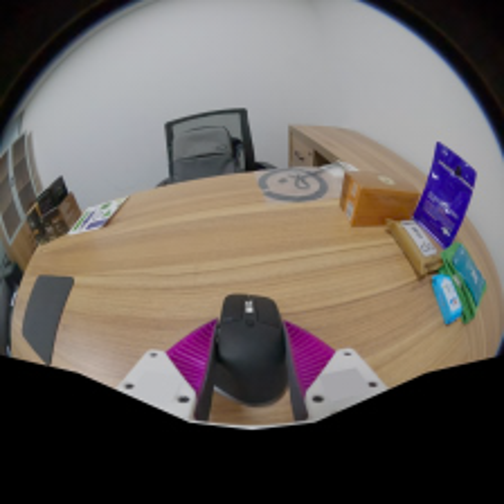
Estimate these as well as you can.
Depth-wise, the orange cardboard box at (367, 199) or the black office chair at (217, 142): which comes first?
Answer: orange cardboard box
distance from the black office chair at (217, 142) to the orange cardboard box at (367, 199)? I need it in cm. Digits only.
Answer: 71.0
